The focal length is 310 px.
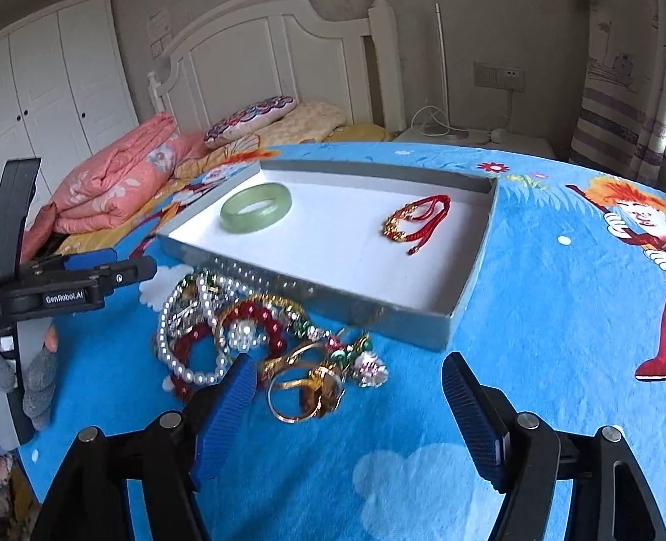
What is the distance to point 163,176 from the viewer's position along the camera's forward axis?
3.479 feet

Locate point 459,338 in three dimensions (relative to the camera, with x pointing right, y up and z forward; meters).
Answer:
(0.073, -0.039, 0.165)

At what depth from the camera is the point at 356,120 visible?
111.0cm

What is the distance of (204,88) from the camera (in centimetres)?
132.0

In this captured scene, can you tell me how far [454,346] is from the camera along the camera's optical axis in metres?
0.16

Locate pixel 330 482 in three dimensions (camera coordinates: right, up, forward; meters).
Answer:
(-0.002, -0.098, 0.119)

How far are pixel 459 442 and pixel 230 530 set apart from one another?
0.12 metres

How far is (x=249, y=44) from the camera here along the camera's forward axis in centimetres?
106.1

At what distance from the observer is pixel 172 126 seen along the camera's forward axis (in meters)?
1.11

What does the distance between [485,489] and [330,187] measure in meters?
0.31

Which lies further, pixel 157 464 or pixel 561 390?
pixel 561 390

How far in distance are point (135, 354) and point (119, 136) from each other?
2311 mm

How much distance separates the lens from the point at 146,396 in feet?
0.56

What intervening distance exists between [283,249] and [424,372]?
0.16 m

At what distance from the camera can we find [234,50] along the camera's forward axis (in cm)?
110.8

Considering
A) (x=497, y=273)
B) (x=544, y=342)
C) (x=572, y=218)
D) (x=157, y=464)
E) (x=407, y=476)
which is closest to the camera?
(x=157, y=464)

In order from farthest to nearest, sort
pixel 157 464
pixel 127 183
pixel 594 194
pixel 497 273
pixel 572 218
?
pixel 127 183 > pixel 594 194 > pixel 572 218 > pixel 497 273 > pixel 157 464

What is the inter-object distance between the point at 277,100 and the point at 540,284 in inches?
43.73

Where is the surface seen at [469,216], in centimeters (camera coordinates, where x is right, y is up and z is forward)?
(11.8, 4.7, 24.7)

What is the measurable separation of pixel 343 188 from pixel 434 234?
12.8 centimetres

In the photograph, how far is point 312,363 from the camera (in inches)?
6.34

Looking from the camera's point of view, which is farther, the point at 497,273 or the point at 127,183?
the point at 127,183

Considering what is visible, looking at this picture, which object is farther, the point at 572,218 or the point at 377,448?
the point at 572,218
